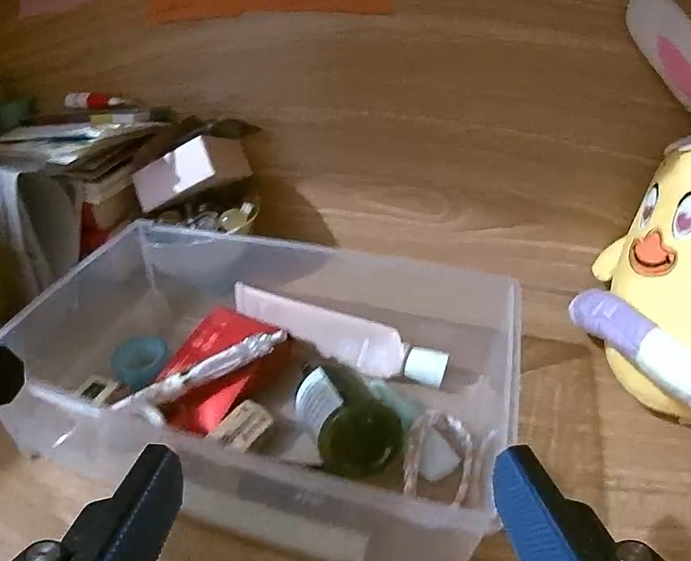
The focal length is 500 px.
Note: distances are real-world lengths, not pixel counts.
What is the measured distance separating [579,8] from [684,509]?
1.078 ft

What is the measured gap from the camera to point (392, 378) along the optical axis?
306 mm

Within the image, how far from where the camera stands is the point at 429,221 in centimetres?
40.3

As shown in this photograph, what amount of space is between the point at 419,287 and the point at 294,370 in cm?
9.3

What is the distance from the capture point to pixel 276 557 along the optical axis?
0.666ft

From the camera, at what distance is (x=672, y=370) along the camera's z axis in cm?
20.9

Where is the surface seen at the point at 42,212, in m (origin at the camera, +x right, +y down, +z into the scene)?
(-0.227, -0.056, 0.322)

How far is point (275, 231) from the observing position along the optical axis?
44.6 cm

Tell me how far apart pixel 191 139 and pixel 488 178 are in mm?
228

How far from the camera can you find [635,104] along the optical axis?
30.4cm

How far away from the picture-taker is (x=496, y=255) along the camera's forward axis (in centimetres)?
40.0

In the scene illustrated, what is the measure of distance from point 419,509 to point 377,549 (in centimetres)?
4.2

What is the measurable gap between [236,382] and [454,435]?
0.127 meters

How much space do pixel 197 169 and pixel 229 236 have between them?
7.8 centimetres

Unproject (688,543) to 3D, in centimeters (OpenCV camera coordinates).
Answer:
(18.7, 13.5, 19.2)

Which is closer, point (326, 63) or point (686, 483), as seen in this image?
point (686, 483)

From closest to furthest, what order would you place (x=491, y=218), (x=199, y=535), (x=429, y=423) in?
(x=199, y=535)
(x=429, y=423)
(x=491, y=218)

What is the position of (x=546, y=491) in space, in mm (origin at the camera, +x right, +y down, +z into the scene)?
(41, 42, 88)

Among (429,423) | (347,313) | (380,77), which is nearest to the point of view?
(429,423)

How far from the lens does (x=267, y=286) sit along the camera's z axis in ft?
1.053

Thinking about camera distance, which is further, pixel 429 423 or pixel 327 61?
pixel 327 61

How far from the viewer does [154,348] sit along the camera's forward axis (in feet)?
0.980

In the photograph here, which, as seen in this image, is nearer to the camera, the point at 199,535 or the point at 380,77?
the point at 199,535
